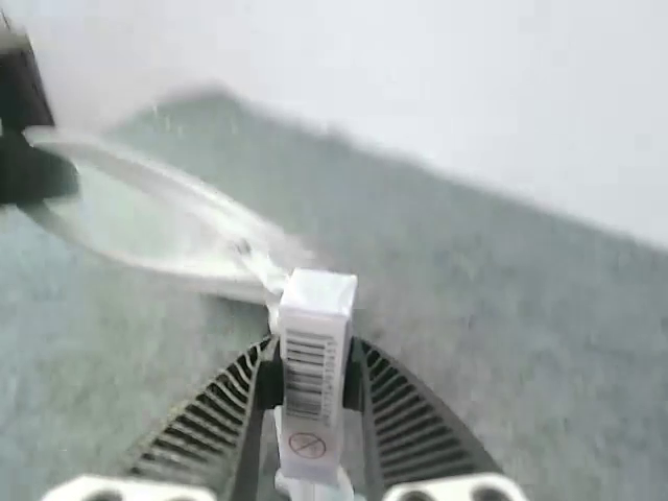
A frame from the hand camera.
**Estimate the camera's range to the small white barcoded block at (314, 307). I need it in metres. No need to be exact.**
About 0.11 m.

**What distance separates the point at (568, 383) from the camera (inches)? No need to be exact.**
About 11 in.

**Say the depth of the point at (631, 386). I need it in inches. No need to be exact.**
About 11 in.

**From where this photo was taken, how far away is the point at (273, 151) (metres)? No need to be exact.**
About 0.50 m.

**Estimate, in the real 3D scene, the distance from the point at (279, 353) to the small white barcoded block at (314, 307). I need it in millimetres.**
About 19 mm.

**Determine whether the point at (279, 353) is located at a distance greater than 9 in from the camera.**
No.

